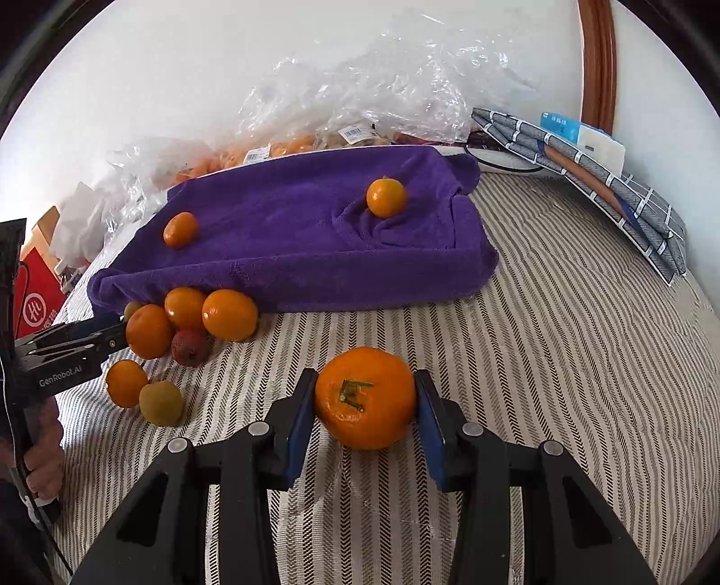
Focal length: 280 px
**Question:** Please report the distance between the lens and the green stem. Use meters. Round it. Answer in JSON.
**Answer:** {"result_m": 0.09}

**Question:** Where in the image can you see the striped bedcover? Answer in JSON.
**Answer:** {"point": [563, 360]}

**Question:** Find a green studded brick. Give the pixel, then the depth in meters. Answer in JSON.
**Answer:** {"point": null, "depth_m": null}

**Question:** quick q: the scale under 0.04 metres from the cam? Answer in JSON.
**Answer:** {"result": null}

